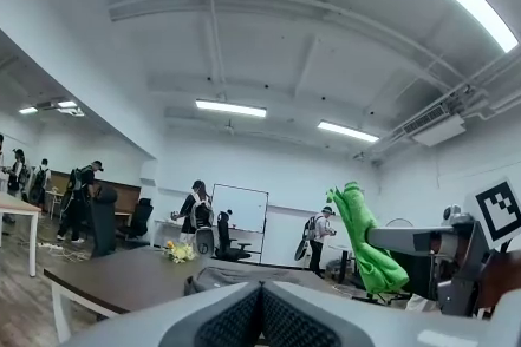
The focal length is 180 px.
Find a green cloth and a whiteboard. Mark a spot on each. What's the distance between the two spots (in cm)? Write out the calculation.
Green cloth: at (381, 272), depth ≈ 16.6 cm
Whiteboard: at (247, 204), depth ≈ 367.6 cm
Offset across the image ≈ 38.4 cm
Depth offset = 367.6 - 16.6 = 351.0 cm
Total distance = √(offset across the image² + depth offset²) = √(38.4² + 351.0²) = 353.1 cm
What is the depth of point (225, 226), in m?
2.87
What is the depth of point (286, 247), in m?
3.91
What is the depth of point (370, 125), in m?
3.12
